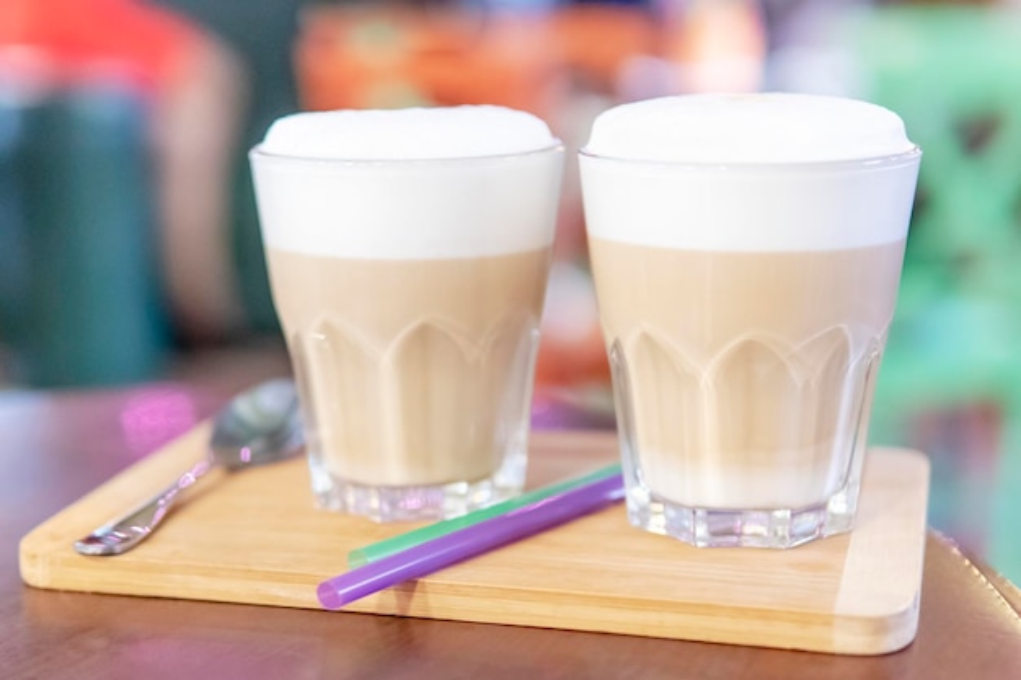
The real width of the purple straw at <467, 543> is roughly 0.3 in.
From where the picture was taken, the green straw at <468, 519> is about 20.6 in away.
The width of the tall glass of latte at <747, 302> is 2.9 in.
